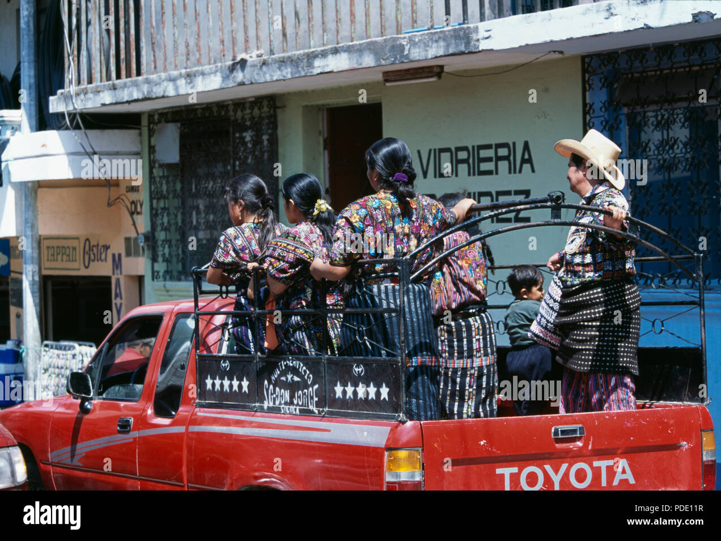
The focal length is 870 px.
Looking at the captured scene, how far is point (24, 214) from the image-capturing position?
10177mm

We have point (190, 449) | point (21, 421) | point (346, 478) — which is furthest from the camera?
point (21, 421)

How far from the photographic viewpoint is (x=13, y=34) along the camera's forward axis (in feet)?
39.7

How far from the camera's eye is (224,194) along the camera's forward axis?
4.99 m

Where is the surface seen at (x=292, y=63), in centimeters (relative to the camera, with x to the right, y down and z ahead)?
(-63, -190, 801)

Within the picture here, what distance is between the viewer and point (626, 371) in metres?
4.05

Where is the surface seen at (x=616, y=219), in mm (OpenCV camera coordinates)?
(1131, -224, 3840)

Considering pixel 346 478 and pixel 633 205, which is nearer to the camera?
pixel 346 478

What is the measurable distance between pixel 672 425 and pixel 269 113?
257 inches

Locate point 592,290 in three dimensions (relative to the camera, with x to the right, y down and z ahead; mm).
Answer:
(1075, 91, 4036)

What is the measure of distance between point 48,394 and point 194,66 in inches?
149

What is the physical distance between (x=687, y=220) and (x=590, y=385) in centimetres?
323

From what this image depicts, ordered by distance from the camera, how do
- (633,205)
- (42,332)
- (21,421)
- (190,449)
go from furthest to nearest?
1. (42,332)
2. (633,205)
3. (21,421)
4. (190,449)

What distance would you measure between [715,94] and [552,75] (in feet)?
4.39

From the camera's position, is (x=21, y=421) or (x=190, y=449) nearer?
(x=190, y=449)

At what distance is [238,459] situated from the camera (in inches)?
157

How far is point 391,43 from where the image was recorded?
7366mm

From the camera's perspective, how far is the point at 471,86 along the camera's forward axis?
7856mm

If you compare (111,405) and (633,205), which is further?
(633,205)

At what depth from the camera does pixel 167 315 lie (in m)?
4.82

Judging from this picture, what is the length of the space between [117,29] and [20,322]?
471 cm

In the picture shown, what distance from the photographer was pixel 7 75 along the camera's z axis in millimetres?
12165

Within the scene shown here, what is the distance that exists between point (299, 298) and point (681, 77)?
4176 millimetres
